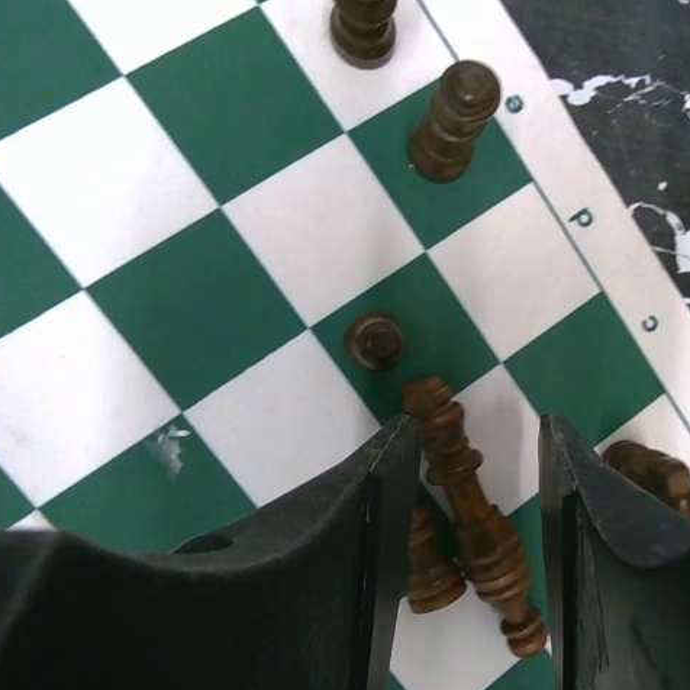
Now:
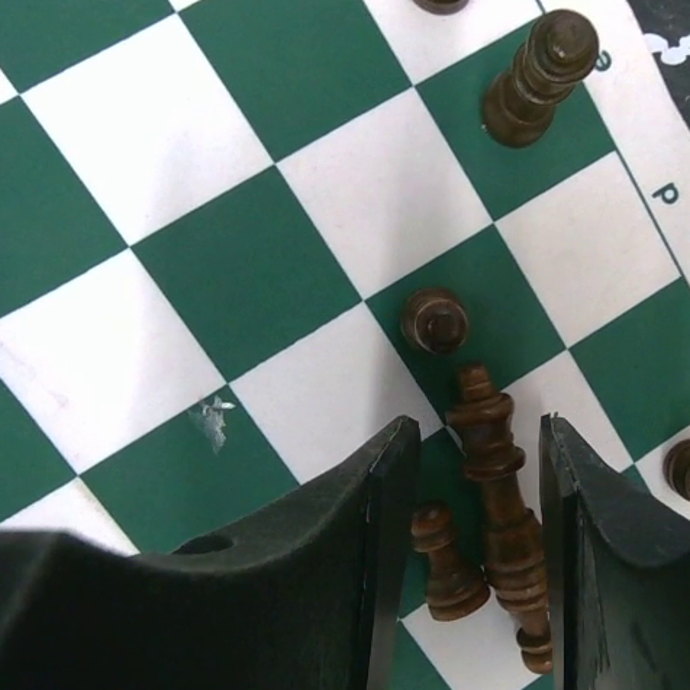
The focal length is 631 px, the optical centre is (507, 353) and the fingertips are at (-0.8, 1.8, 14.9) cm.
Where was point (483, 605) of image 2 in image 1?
[460, 597]
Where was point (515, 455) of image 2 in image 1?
[472, 457]
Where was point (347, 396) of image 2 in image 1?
[297, 417]
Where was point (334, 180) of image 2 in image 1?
[275, 219]
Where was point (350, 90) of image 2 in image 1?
[287, 138]
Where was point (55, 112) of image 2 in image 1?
[10, 168]
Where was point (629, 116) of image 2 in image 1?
[543, 151]
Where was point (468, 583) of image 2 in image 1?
[445, 576]
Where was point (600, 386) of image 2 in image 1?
[534, 395]
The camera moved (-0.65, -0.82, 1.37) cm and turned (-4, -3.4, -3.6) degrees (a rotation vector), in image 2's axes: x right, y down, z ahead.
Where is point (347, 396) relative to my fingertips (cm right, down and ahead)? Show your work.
Match in image 1: (297, 417)
Lens distortion: small
Without the rotation = (297, 417) rotated by (4, 3.4, 3.6) degrees = (336, 360)
Disparity in y = 360 − 396 = -36 px
Pixels from centre = 360 − 353 = 7 px
Depth = (focal length × move down − pixels from centre × move ahead) ÷ disparity = (631 × (-0.82) − 7 × 1.37) ÷ (-36) = (-517.42 − 9.59) ÷ (-36) = -527.01 ÷ (-36) = 14.6 cm
Right of the camera = (x − centre x) × depth ÷ focal length = (347 − 507) × 14.6 ÷ 631 = -3.7 cm
Down from the camera = (y − centre y) × depth ÷ focal length = (396 − 353) × 14.6 ÷ 631 = 1.0 cm
From the fingertips = (right, down, depth) − fingertips = (-3.7, 1.0, 14.6) − (-0.8, 1.8, 14.9) = (-2.9, -0.8, -0.3) cm
Would the fingertips close on that exact spot? maybe
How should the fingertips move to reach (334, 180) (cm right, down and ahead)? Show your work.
Match in image 1: (275, 219)
Lens distortion: small
Without the rotation = (275, 219) rotated by (4, 3.4, 3.6) degrees = (323, 162)
Disparity in y = 162 − 180 = -18 px
Pixels from centre = 162 − 353 = -191 px
Depth = (focal length × move down − pixels from centre × move ahead) ÷ disparity = (631 × (-0.82) − (-191) × 1.37) ÷ (-18) = (-517.42 − (-261.67)) ÷ (-18) = -255.75 ÷ (-18) = 14.2 cm
Right of the camera = (x − centre x) × depth ÷ focal length = (334 − 507) × 14.2 ÷ 631 = -3.9 cm
Down from the camera = (y − centre y) × depth ÷ focal length = (180 − 353) × 14.2 ÷ 631 = -3.9 cm
From the fingertips = (right, down, depth) − fingertips = (-3.9, -3.9, 14.2) − (-0.8, 1.8, 14.9) = (-3.1, -5.7, -0.7) cm
Would the fingertips close on that exact spot? no
